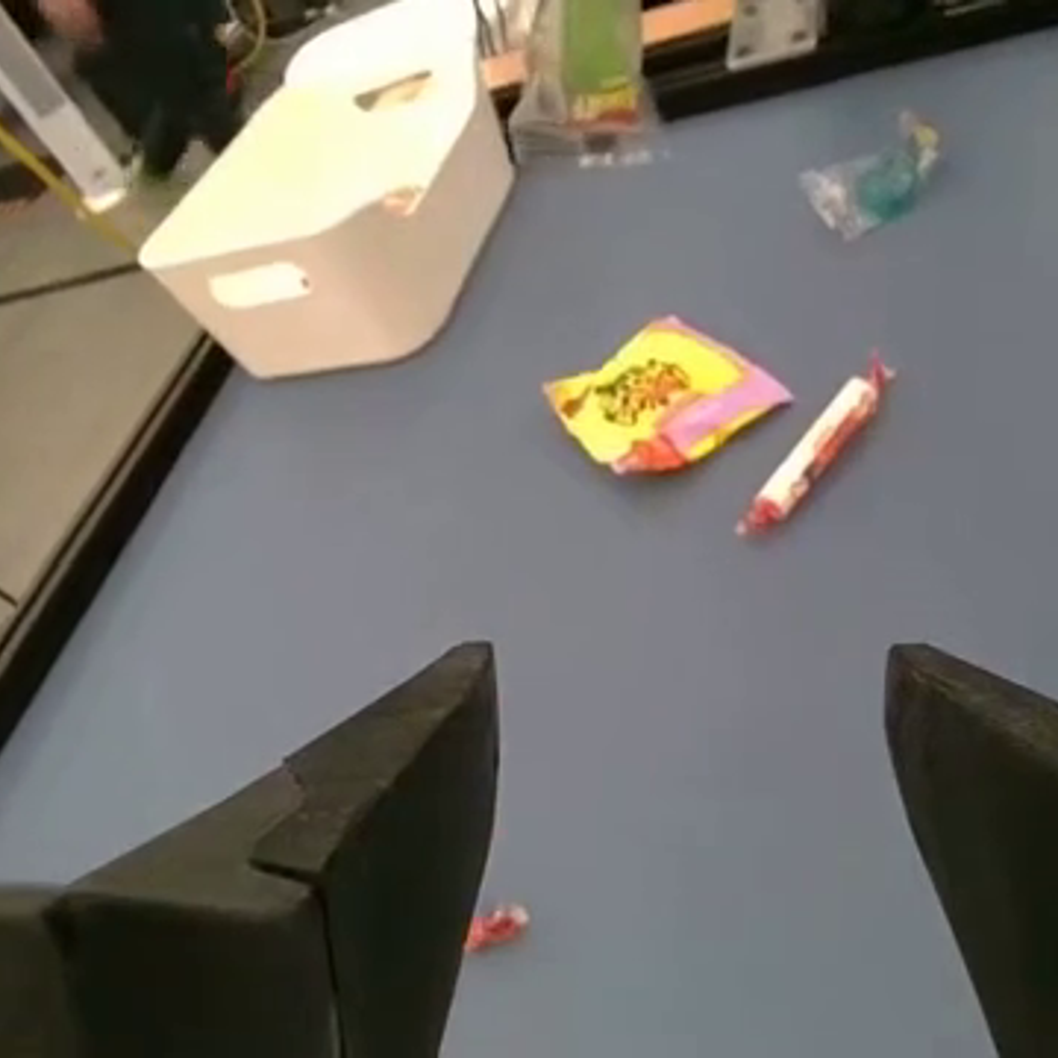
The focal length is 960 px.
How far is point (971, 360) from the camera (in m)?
0.346
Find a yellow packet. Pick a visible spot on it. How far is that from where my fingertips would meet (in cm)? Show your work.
Where the fingertips would meet: at (698, 704), depth ≈ 11.0 cm
Yellow packet: at (650, 409), depth ≈ 37.2 cm
Ahead = object depth - fingertip depth = 37.2 - 11.0 = 26.2 cm
Right of the fingertips ≈ 0.6 cm
Down from the fingertips ≈ -6.9 cm
Total distance = sqrt(ahead^2 + right^2 + down^2) = sqrt(26.2^2 + 0.6^2 + (-6.9)^2) = 27.1 cm
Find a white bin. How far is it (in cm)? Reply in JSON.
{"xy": [312, 251], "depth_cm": 43.0}
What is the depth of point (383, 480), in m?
0.419
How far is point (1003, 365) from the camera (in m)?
0.338
